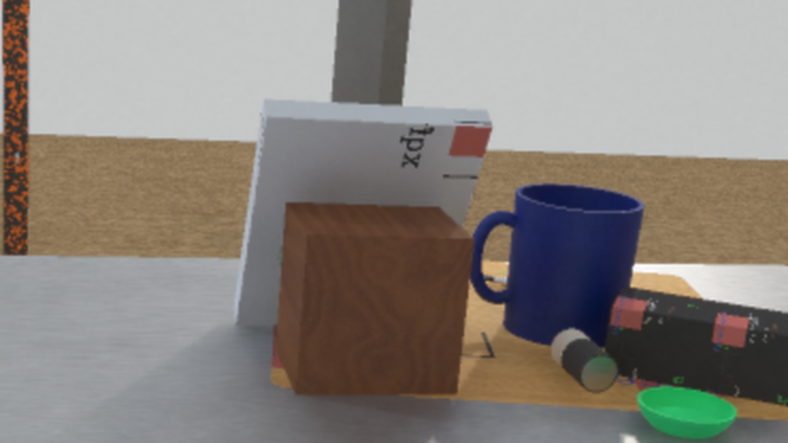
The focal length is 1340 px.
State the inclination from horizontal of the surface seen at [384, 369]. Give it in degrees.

90

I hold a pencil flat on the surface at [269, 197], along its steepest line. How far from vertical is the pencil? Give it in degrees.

27

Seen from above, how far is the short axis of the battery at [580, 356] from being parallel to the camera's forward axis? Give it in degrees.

75

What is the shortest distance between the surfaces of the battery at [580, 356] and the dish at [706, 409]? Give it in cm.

2.9

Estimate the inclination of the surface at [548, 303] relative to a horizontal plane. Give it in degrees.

88

